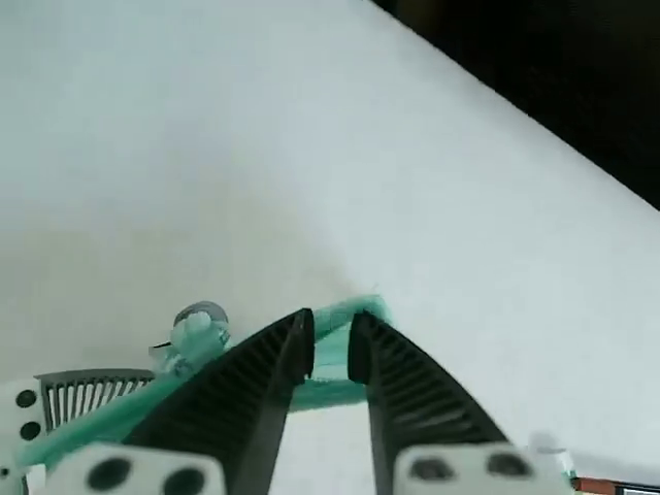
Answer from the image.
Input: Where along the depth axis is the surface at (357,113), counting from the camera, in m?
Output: around 0.418 meters
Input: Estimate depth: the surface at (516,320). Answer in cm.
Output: around 37.5 centimeters
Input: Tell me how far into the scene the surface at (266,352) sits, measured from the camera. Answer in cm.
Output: around 11.5 centimeters
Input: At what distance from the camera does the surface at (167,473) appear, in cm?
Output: around 7.3 centimeters
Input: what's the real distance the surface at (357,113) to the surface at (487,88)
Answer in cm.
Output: around 13.1 centimeters
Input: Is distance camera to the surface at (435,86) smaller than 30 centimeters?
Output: no
